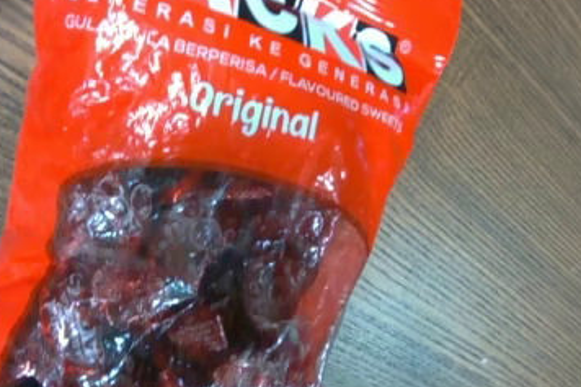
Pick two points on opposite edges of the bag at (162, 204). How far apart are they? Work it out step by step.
Physical size ≈ 8.6 cm
Endpoints: (14, 180), (373, 239)
Size in pixels = √((373 - 14)² + (239 - 180)²) = 364 px
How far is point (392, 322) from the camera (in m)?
0.20
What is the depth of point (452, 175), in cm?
19.5
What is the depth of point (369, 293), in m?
0.19
